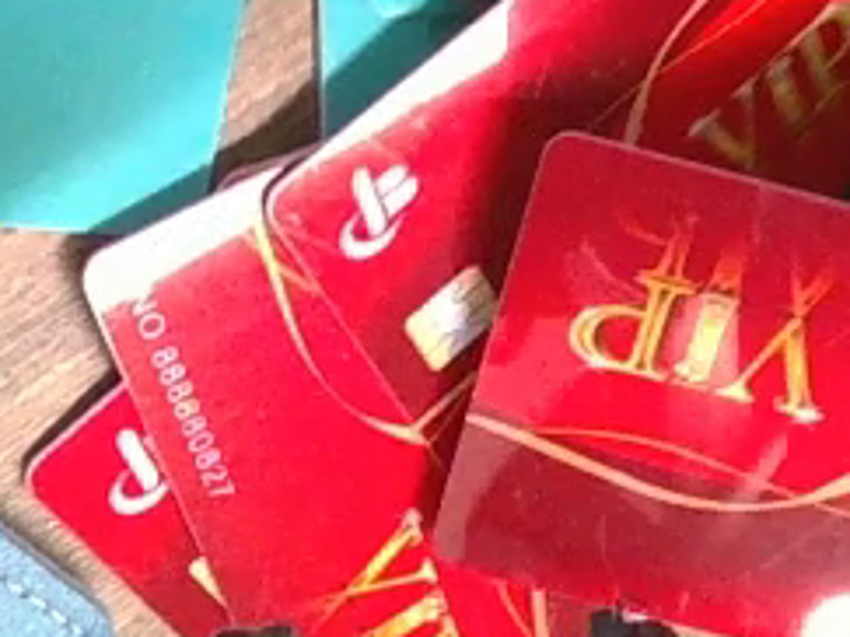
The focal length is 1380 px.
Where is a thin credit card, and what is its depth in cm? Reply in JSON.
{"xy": [302, 474], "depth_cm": 15.2}
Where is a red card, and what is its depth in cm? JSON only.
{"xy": [767, 418], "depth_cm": 15.2}
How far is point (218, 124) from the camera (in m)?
0.139
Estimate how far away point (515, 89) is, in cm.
15.2
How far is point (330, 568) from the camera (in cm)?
15.8
